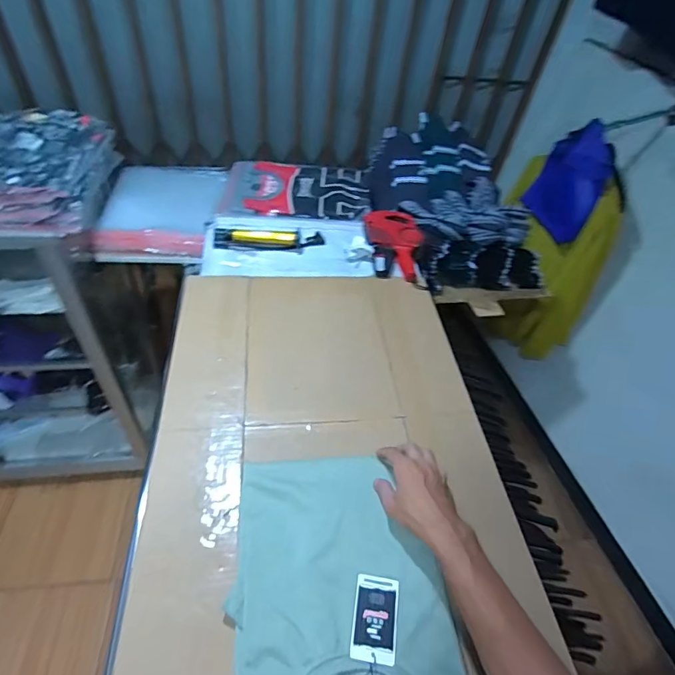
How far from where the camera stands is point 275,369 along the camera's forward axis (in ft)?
2.493

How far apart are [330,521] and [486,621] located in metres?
0.219

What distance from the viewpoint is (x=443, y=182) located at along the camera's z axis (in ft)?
3.944

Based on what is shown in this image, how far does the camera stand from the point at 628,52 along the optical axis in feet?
4.800

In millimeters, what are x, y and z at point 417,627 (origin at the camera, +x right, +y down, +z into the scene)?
(92, 332, 496)

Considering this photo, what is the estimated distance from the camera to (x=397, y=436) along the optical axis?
67.1cm

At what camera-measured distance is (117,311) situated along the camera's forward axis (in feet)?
4.634

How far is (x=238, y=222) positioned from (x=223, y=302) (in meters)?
0.271

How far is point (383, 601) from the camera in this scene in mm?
510

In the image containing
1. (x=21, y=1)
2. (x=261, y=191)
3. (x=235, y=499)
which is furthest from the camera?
(x=21, y=1)

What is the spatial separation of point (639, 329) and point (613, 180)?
693 millimetres

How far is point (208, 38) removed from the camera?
1.729 m

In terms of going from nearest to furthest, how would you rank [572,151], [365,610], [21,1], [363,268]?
[365,610] < [363,268] < [572,151] < [21,1]

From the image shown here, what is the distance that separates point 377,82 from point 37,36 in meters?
1.366

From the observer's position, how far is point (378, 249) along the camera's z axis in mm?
983

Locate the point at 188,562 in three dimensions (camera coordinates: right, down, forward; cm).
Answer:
(-18.4, 27.9, 53.6)

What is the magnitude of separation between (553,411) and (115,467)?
5.679 ft

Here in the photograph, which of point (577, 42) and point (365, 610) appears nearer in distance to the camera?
point (365, 610)

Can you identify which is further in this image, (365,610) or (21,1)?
(21,1)

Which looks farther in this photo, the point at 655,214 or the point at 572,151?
the point at 655,214

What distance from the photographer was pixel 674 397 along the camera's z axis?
1.707 metres

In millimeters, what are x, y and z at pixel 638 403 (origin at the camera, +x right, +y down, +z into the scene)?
(1289, 283, 1849)

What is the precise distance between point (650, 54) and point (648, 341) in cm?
100.1
